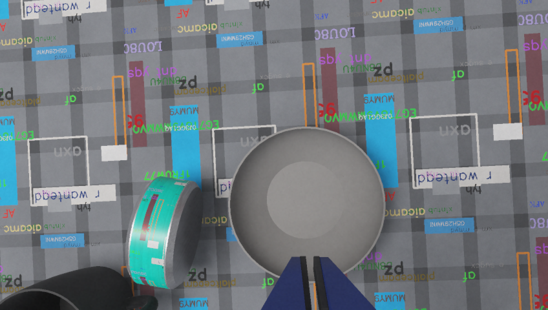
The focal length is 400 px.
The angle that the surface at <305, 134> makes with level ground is 63°.
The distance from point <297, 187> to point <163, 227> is 4.9 inches.
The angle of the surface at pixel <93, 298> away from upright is 2°.
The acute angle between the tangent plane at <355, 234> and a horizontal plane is 48°.
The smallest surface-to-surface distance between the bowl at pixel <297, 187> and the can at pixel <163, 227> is 1.0 inches.
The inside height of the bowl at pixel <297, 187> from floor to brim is 1.4 inches.
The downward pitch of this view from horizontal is 86°.
